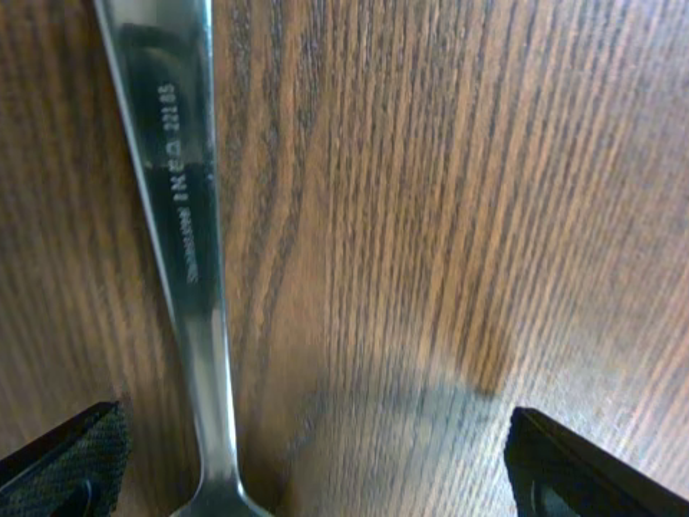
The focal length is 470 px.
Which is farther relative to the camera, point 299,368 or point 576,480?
point 299,368

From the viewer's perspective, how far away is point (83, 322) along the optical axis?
0.09 metres

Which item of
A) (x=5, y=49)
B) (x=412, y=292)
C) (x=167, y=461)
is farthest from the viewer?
(x=167, y=461)

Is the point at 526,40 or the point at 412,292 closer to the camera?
the point at 526,40

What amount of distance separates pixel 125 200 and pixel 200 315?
2.6 cm

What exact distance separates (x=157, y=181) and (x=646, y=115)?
7.9 cm

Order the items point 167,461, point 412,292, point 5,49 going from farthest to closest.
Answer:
1. point 167,461
2. point 412,292
3. point 5,49

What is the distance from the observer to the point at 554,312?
9.3cm

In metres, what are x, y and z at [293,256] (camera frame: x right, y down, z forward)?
(-0.010, 0.000, 0.085)

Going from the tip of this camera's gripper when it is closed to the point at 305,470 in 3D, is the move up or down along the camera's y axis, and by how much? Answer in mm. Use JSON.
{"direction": "down", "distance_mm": 18}

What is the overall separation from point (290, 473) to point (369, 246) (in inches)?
2.56

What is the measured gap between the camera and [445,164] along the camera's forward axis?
3.08 inches

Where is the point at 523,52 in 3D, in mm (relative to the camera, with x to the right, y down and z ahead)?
(26, -30, 70)

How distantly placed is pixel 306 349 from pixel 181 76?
2.21 inches

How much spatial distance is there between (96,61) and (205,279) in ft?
0.13

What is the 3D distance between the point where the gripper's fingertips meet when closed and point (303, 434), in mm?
15

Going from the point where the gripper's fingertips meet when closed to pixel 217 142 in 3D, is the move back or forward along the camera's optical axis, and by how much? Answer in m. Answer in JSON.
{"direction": "back", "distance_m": 0.020}

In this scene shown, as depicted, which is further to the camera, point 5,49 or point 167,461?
point 167,461

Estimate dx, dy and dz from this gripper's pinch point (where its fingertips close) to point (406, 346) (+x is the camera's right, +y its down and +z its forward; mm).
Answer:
(19, -16, 1)

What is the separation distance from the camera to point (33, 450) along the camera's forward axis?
0.07 metres

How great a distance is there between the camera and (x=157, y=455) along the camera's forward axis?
0.11 meters

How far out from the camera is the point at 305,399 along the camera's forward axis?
102 millimetres

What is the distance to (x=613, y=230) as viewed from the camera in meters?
0.09

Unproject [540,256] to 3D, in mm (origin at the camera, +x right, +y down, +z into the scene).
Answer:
(35, 0, 87)

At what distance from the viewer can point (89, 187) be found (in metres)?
0.08

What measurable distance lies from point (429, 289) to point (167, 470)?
0.08 meters

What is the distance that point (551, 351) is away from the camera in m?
0.10
